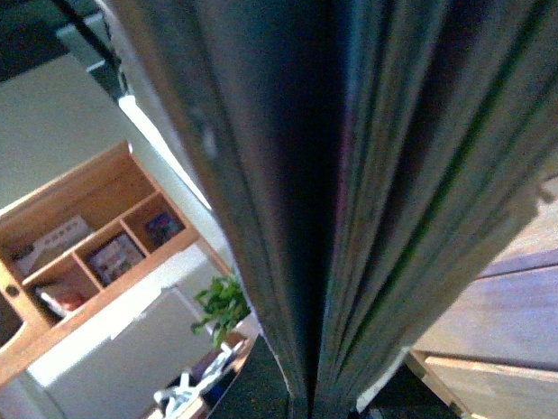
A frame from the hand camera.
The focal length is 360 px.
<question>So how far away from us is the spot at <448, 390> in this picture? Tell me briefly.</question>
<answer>It's roughly 27.1in from the lens.</answer>
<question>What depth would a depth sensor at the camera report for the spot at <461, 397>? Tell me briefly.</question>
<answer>Roughly 26.3in from the viewpoint.</answer>
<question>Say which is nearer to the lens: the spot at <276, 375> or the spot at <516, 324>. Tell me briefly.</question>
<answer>That's the spot at <276, 375>.</answer>
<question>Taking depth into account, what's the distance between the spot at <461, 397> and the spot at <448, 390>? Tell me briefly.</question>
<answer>My estimate is 1.0in.</answer>
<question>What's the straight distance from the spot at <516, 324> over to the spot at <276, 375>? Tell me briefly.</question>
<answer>Looks like 19.3in.</answer>
